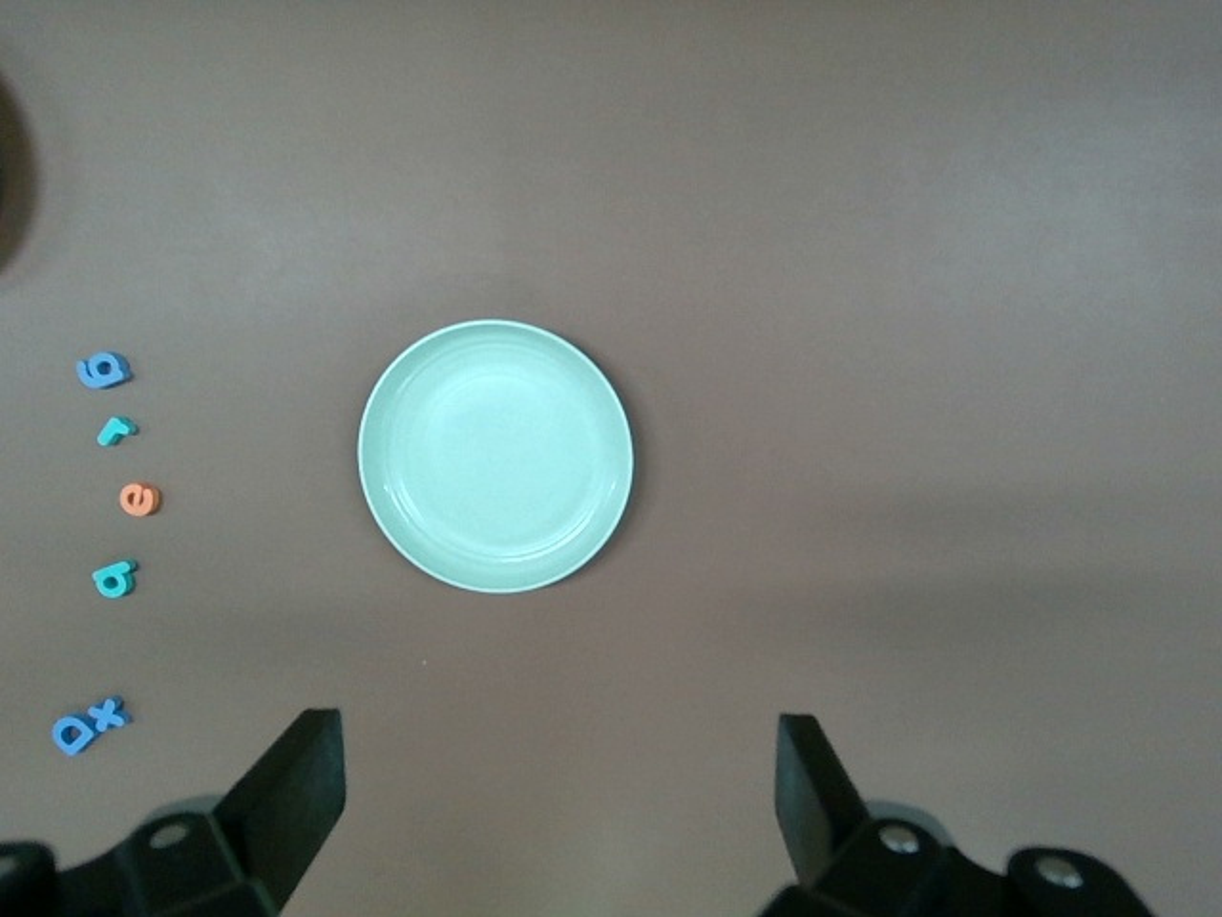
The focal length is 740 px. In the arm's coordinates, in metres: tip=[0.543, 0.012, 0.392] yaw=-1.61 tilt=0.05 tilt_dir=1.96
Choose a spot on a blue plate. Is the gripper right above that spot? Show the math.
Blue plate: pixel (493, 449)
Going straight down, the gripper lands at: (617, 472)
Offset right in the image ≈ -0.093 m
Offset up in the image ≈ 0.017 m
Image right, in the arm's axes = (cos(yaw), sin(yaw)) = (cos(-1.61), sin(-1.61)) = (-0.039, -0.999)
Image up, in the arm's axes = (-sin(yaw), cos(yaw)) = (0.999, -0.039)
Move = offset right * image right + offset up * image up = -0.093 * (-0.039, -0.999) + 0.017 * (0.999, -0.039) = (0.021, 0.092) m
Target = tip + move = (0.543, 0.012) + (0.021, 0.092) = (0.564, 0.104) m
Distance to move = sqrt(0.021^2 + 0.092^2) = 0.094 m
Lined up (within 0.02 m)? 0.094 >= 0.02, so no
